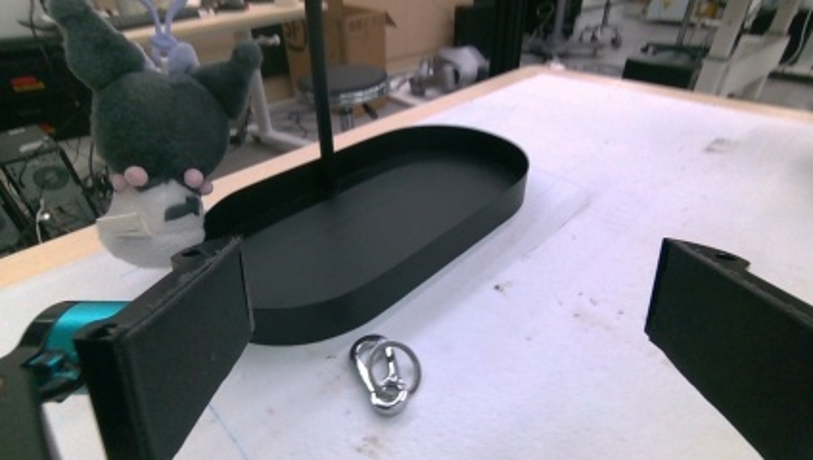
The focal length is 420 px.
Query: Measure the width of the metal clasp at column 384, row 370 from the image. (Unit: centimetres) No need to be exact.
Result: about 3 cm
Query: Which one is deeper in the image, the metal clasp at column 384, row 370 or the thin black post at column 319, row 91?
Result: the thin black post
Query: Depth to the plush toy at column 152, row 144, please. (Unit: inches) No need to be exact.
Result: about 9 in
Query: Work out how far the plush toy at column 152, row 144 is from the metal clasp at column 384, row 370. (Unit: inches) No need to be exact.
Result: about 7 in
